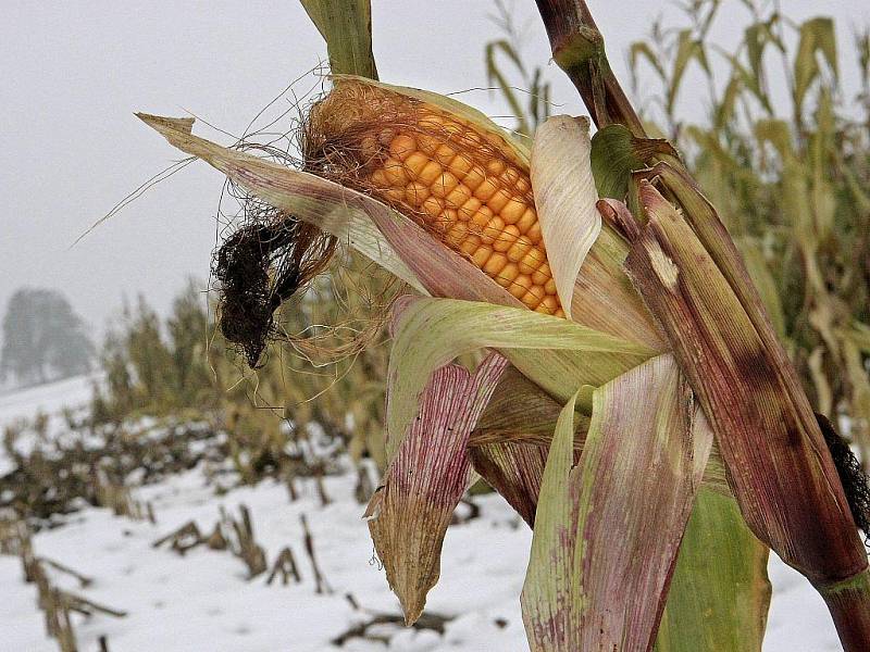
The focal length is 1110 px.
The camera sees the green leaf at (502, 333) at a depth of 38.0 cm.
